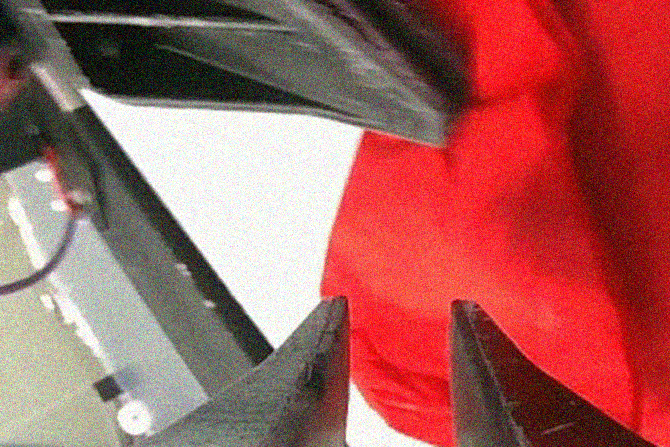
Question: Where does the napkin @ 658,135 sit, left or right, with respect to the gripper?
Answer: The answer is right.

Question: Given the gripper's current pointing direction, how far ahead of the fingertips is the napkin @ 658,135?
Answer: 1.5 cm from the fingertips.

